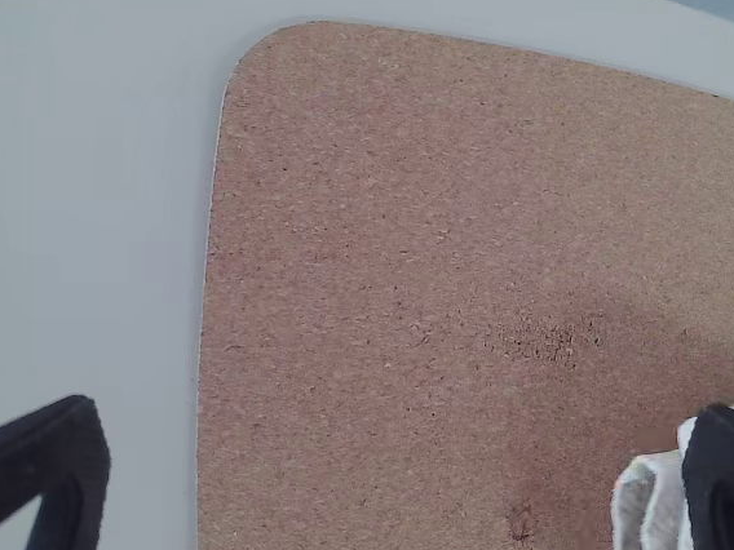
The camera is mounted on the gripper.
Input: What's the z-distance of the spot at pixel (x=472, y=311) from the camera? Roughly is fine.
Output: Approximately 10 in.
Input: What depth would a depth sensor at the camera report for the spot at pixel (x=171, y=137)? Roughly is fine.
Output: 10 in from the camera.
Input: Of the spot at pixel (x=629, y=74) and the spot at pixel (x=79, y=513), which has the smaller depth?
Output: The spot at pixel (x=79, y=513) is nearer.
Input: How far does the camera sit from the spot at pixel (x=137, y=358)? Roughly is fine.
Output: 9 in.
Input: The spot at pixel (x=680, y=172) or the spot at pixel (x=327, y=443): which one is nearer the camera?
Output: The closer one is the spot at pixel (x=327, y=443).
